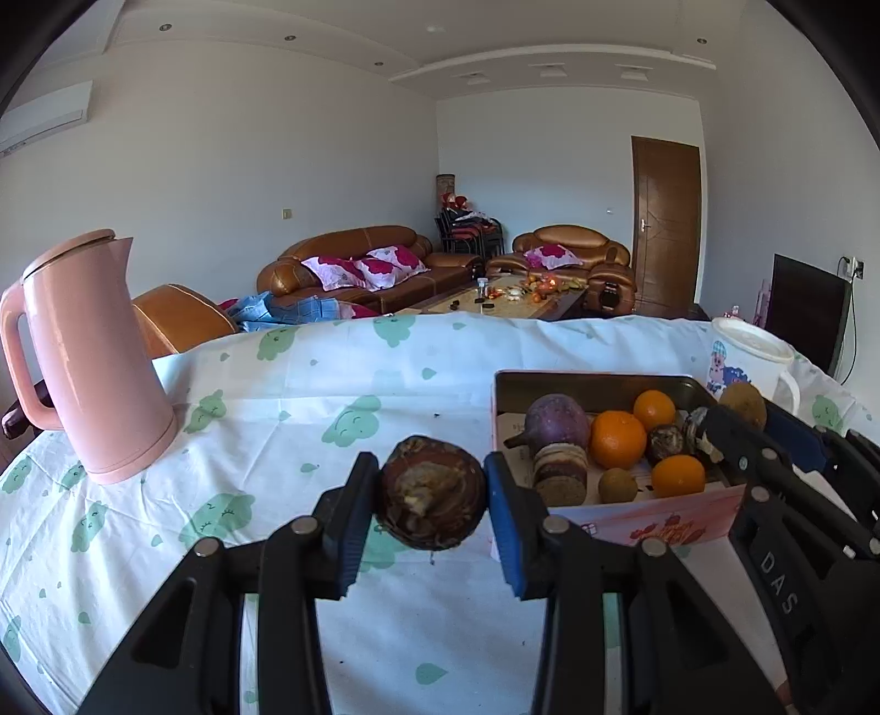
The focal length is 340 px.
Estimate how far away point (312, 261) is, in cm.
236.5
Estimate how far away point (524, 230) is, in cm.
394.5
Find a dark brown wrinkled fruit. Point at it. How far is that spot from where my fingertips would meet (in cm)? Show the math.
Where the fingertips would meet: at (429, 463), depth ≈ 13.1 cm
Dark brown wrinkled fruit: at (432, 485), depth ≈ 10.1 cm
Ahead = object depth - fingertip depth = 10.1 - 13.1 = -3.0 cm
Right of the fingertips ≈ 0.1 cm
Down from the fingertips ≈ -0.1 cm
Distance = sqrt(ahead^2 + right^2 + down^2) = sqrt((-3.0)^2 + 0.1^2 + (-0.1)^2) = 3.0 cm
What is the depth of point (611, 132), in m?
2.85
